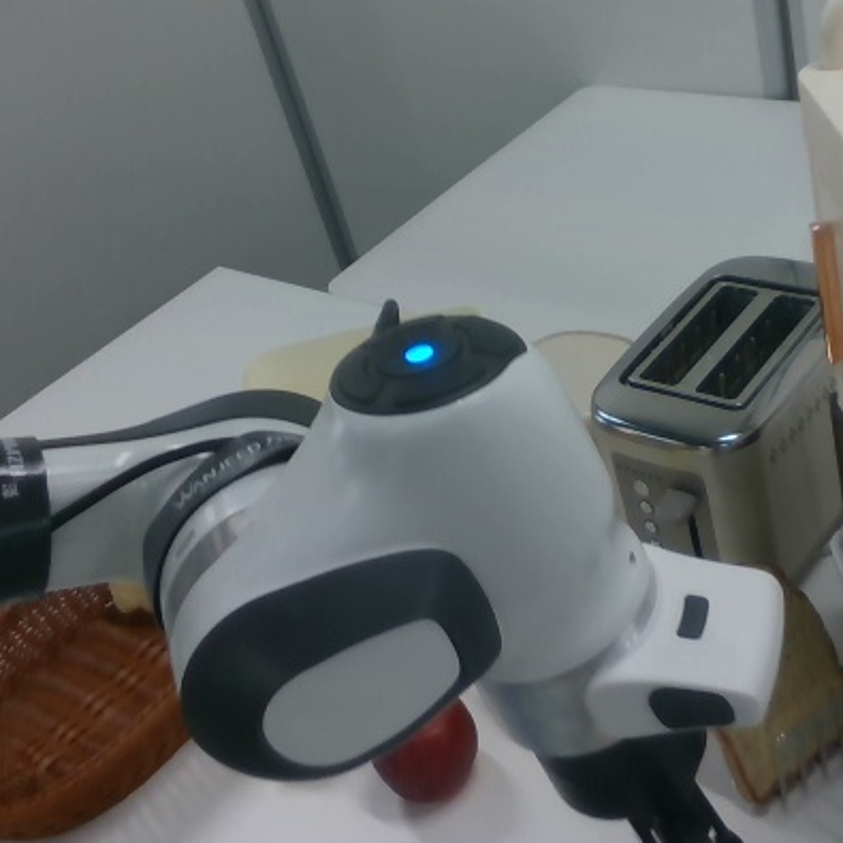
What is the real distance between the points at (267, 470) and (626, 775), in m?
0.196
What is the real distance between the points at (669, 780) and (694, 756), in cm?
1.6
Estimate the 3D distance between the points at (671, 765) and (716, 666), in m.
0.077
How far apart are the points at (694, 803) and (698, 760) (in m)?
0.019
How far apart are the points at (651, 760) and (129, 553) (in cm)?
23.3
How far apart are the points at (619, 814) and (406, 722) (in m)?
0.143
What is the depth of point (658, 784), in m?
0.547
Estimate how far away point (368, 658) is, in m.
0.439
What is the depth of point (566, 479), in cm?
46.5
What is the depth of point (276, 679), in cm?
43.4
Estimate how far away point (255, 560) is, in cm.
44.9
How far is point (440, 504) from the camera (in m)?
0.446
